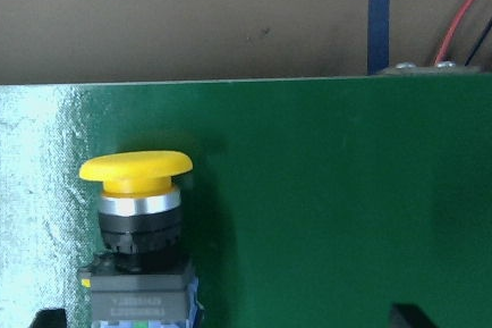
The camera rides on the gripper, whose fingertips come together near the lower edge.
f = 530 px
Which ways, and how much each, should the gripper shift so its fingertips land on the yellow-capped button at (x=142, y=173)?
left 1.0 inches; up 1.6 inches; forward 0.8 inches
